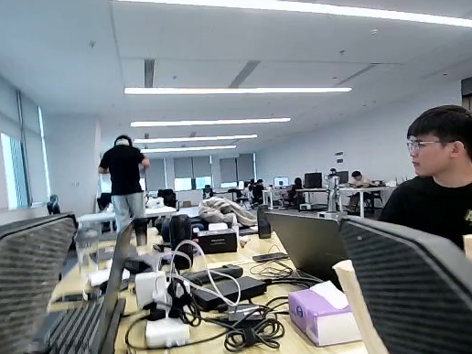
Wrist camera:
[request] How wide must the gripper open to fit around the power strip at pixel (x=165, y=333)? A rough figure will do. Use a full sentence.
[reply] The span of the power strip at pixel (x=165, y=333) from edge to edge is 88 mm.
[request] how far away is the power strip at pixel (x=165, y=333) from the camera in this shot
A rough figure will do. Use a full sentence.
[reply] The distance from the camera to the power strip at pixel (x=165, y=333) is 573 mm.
